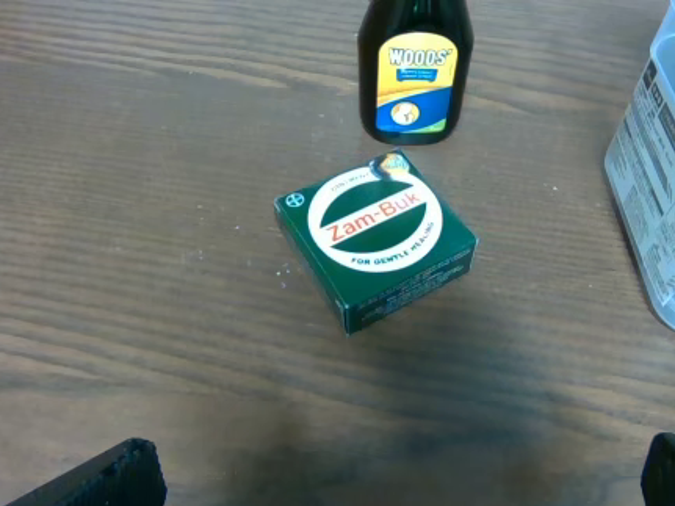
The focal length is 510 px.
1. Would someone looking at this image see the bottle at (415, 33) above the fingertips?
yes
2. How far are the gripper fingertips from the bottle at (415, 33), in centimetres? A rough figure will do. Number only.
19
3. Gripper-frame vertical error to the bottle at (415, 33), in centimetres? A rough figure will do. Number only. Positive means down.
-7
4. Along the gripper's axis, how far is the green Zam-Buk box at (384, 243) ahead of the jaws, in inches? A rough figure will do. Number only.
5
